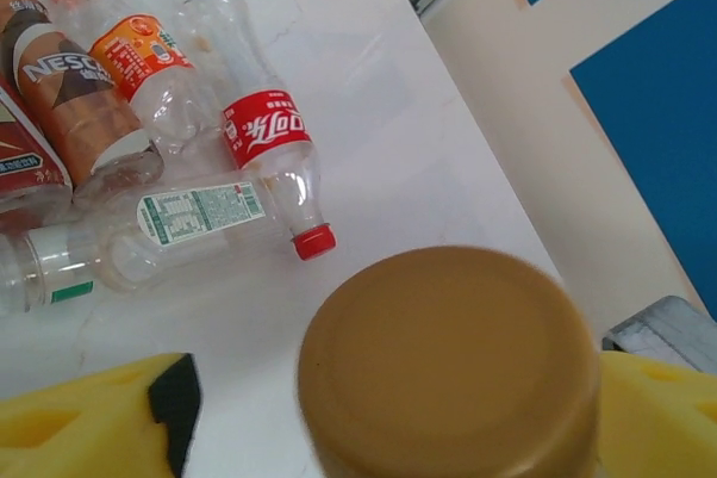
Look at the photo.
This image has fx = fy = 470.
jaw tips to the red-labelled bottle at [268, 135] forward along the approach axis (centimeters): 26
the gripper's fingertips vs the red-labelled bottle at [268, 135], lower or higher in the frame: lower
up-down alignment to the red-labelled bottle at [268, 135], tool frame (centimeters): down 3
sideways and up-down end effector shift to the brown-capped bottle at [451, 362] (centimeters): right 1 / up 2
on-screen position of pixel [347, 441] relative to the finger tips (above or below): below
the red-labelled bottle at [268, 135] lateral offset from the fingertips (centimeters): left 9
